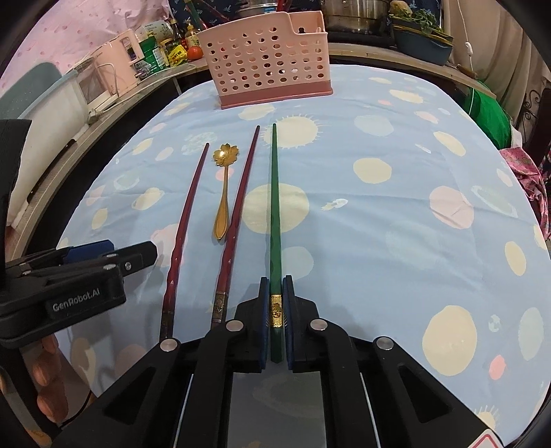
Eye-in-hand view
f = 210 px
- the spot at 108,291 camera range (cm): 7.5
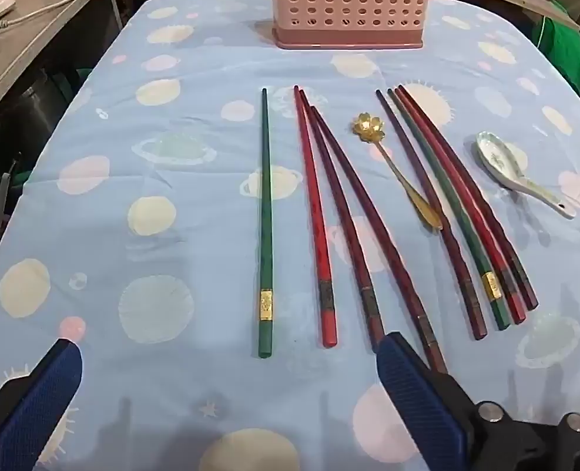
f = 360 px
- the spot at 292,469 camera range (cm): 16.0
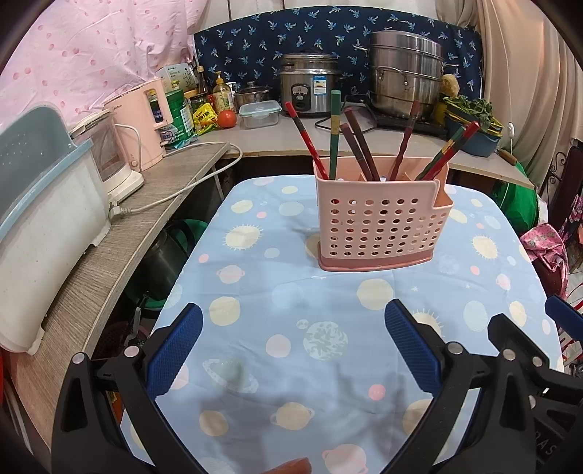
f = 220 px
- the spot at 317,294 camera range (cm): 29.0
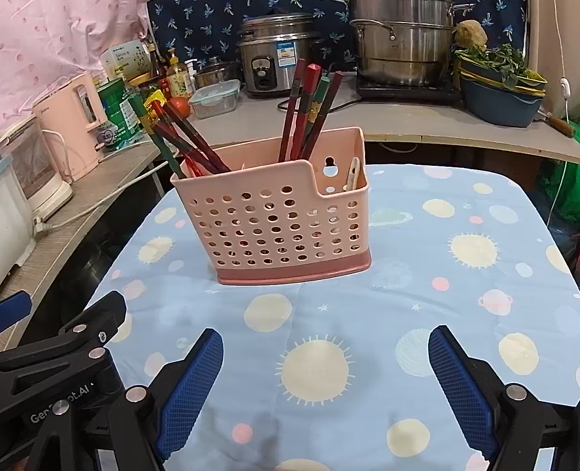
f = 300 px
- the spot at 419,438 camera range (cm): 17.9
